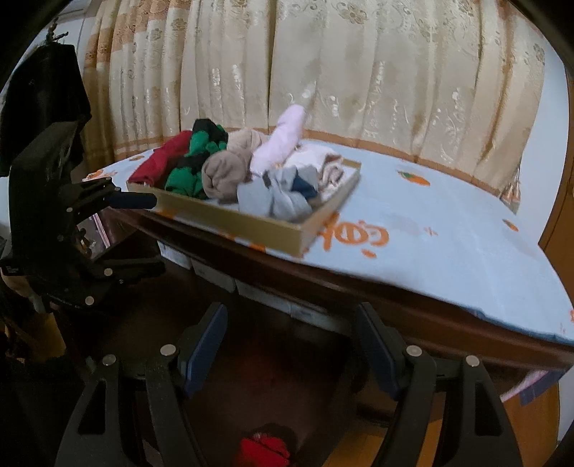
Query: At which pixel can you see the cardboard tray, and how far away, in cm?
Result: (250, 219), 18.1 centimeters
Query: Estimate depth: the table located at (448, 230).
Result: 24.1 centimeters
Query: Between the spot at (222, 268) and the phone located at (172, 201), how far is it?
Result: This photo doesn't show any phone.
